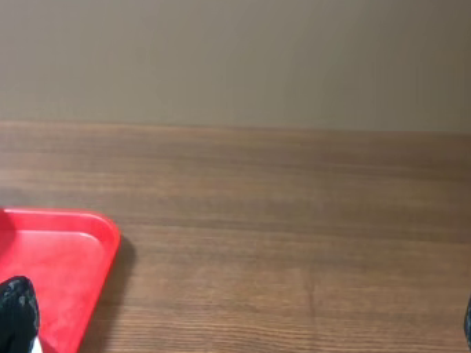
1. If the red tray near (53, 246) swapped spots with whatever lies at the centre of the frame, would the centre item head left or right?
Left
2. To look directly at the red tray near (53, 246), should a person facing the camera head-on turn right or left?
Right
